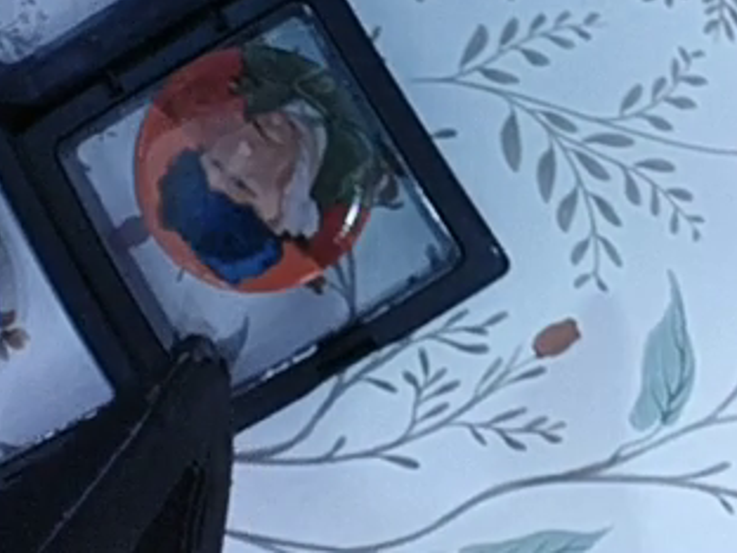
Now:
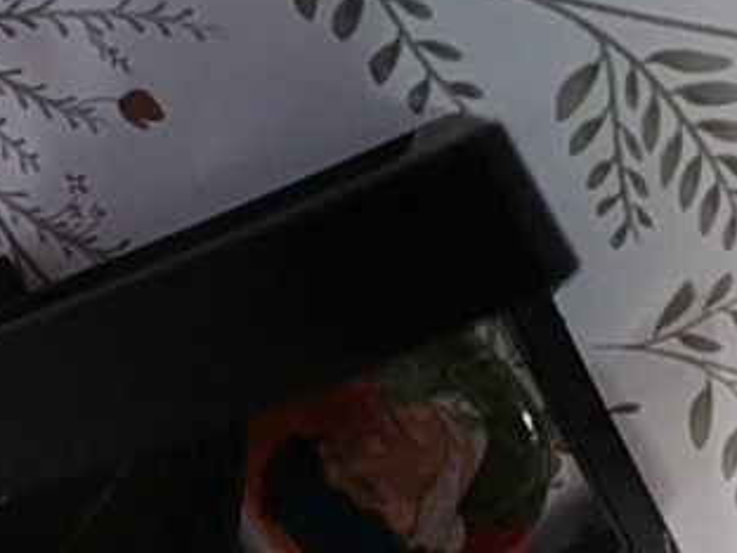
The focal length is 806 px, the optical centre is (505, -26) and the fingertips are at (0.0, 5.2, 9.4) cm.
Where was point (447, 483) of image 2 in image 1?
[301, 174]
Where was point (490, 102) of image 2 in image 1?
out of view
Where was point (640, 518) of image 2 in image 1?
[465, 222]
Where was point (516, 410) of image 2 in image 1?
[345, 110]
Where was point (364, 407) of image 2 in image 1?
[234, 120]
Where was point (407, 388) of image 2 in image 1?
[264, 100]
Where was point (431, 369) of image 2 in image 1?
[280, 83]
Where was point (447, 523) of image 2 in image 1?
[304, 208]
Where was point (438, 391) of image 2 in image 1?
[288, 100]
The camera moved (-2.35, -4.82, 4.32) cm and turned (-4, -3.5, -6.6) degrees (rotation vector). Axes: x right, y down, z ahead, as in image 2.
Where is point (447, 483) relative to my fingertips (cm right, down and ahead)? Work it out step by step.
Same point in image 1: (301, 174)
Lens distortion: too large to triangulate
Estimated depth ≈ 9.5 cm
Right of the camera ≈ -0.8 cm
Down from the camera ≈ 7.0 cm
From the fingertips = (right, down, depth) − fingertips = (-0.8, 7.0, 9.5) − (0.0, 5.2, 9.4) = (-0.8, 1.8, 0.1) cm
Would the fingertips close on that exact spot? maybe
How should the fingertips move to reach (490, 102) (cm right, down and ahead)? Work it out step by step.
Same point in image 1: out of view, so can't triangulate
Estimated depth ≈ 11.7 cm
Right of the camera = (x − centre x) × depth ÷ focal length = (490 − 505) × 11.7 ÷ 806 = -0.2 cm
Down from the camera = (y − centre y) × depth ÷ focal length = (102 − (-26)) × 11.7 ÷ 806 = 1.9 cm
From the fingertips = (right, down, depth) − fingertips = (-0.2, 1.9, 11.7) − (0.0, 5.2, 9.4) = (-0.2, -3.3, 2.3) cm
Would the fingertips close on that exact spot? no
